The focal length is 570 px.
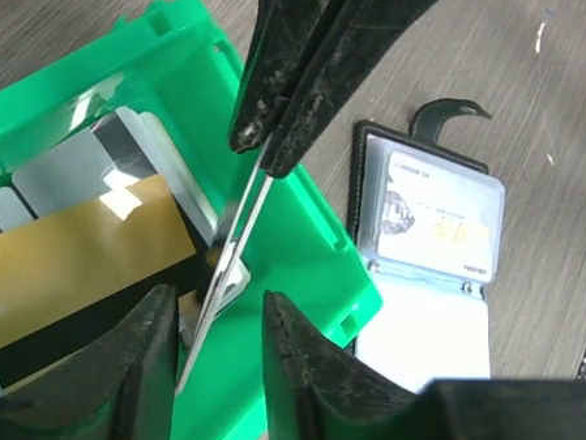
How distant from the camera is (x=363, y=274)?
0.666 feet

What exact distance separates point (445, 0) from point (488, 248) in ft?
0.526

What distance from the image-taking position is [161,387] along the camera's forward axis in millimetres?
107

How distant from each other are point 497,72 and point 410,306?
0.183 metres

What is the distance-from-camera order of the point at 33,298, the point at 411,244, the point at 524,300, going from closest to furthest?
the point at 33,298 < the point at 411,244 < the point at 524,300

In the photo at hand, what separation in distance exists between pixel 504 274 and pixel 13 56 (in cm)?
30.1

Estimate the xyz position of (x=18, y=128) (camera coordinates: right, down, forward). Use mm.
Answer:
(-71, -24, 140)

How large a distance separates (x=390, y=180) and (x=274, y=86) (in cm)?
20.3

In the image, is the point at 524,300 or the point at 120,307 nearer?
the point at 120,307

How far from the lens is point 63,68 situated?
5.77 inches

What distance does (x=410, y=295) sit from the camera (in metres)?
0.304

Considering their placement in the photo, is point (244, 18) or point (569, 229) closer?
point (244, 18)

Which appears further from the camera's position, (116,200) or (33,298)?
(116,200)

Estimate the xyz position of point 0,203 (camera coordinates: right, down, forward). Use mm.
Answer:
(-100, -6, 182)

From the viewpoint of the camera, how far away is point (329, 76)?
0.096 meters

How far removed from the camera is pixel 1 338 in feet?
0.577

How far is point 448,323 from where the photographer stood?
0.317 meters

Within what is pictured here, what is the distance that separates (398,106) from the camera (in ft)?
1.093

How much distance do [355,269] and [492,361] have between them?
0.179 metres

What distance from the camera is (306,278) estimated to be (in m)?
0.224

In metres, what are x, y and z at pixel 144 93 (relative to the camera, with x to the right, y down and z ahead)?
(-0.063, -0.054, 0.234)

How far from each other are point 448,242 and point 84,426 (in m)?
0.283

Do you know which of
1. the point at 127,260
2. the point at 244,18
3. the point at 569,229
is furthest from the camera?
the point at 569,229
